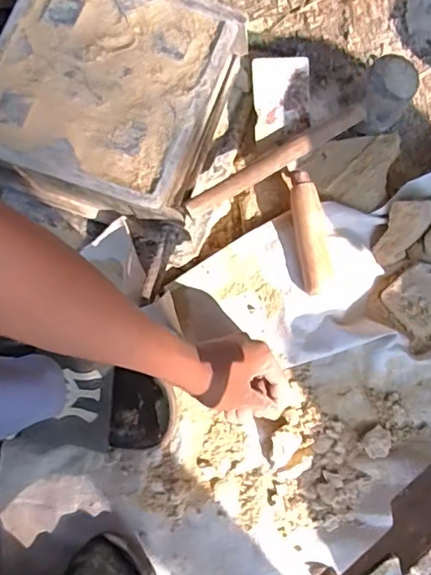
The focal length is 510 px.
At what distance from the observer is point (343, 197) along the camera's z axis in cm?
59.8

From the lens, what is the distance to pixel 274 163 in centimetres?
55.6

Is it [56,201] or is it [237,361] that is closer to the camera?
[237,361]

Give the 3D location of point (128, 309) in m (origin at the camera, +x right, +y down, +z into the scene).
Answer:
(-0.066, 0.017, 0.392)

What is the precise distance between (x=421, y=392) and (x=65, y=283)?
41.9 centimetres

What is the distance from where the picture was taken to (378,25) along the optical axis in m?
0.675

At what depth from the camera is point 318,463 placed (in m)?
0.543

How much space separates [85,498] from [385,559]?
0.342 meters

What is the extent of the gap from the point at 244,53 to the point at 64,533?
55.4cm

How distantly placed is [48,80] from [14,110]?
48 mm

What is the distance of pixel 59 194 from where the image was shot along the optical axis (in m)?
0.609

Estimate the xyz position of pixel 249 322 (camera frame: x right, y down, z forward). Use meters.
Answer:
(0.039, 0.040, 0.577)

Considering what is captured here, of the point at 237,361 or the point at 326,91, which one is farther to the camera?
the point at 326,91

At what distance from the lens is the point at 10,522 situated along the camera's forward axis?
0.537 metres

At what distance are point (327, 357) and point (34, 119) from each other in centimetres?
39.4

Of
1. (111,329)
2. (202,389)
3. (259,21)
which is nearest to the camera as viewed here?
(111,329)

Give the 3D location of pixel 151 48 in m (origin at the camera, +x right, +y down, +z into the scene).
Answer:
(-0.064, -0.242, 0.537)

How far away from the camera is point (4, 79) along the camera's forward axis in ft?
1.799

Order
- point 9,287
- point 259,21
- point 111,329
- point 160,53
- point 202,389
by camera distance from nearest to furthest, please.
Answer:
point 9,287, point 111,329, point 202,389, point 160,53, point 259,21

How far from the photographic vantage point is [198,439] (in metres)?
0.566

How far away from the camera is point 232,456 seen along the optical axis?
55.7 centimetres

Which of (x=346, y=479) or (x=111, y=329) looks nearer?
(x=111, y=329)

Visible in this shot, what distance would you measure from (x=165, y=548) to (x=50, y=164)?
40.8 cm
